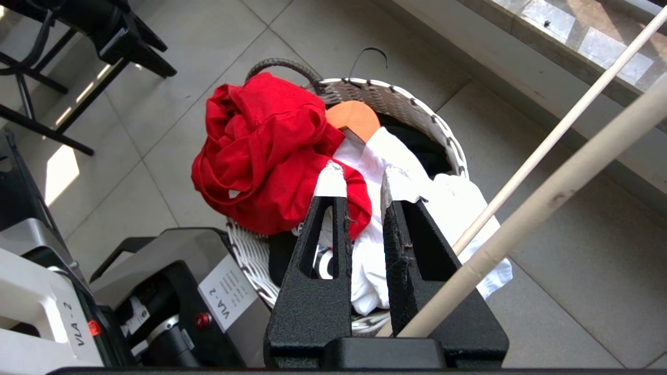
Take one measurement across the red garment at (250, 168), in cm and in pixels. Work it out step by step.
Actual span ≈ 20.8 cm
Edge pixels: (228, 216), (292, 84)
Span in pixels = √((292 − 228)² + (216 − 84)²) = 147 px
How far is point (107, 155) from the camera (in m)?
1.19
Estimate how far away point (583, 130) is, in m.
0.57
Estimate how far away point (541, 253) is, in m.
0.66
